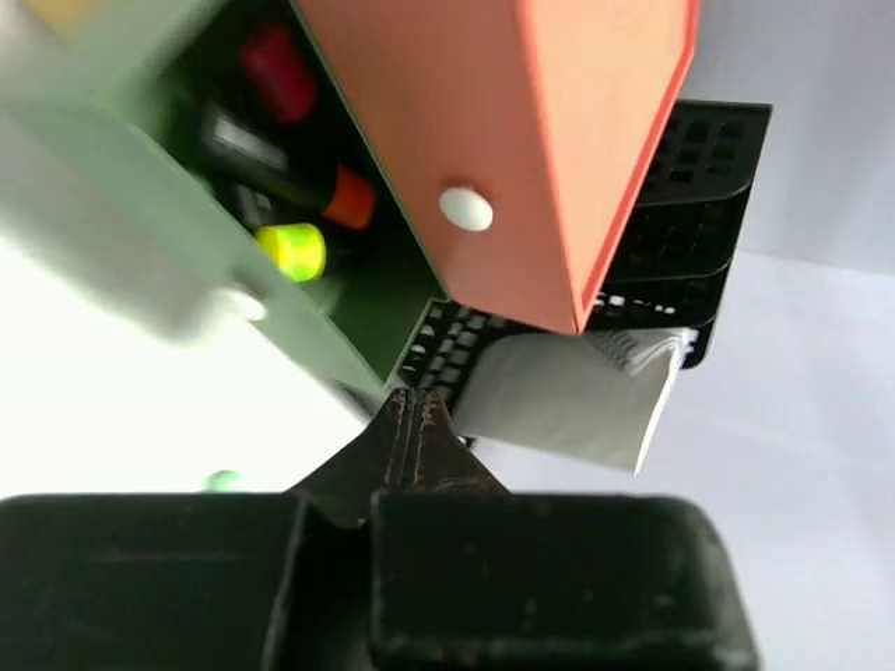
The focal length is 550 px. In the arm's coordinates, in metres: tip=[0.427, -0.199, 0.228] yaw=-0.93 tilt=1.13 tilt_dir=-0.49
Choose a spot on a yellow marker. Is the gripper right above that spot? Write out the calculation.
Yellow marker: pixel (297, 248)
Going straight down, the gripper lands: left of the picture
Error right in the picture ≈ 0.071 m
Error up in the picture ≈ 0.007 m
Picture right, in the arm's axes = (cos(yaw), sin(yaw)) = (cos(-0.93), sin(-0.93)) = (0.598, -0.802)
Picture up, in the arm's axes = (-sin(yaw), cos(yaw)) = (0.802, 0.598)
Move = error right · picture right + error up · picture up = 0.071 · (0.598, -0.802) + 0.007 · (0.802, 0.598) = (0.048, -0.053) m
Goal = tip + move = (0.427, -0.199) + (0.048, -0.053) = (0.475, -0.252) m
Distance to move = √(0.048² + (-0.053)²) = 0.072 m
Lined up (within 0.02 m)? 0.072 ≥ 0.02, so no
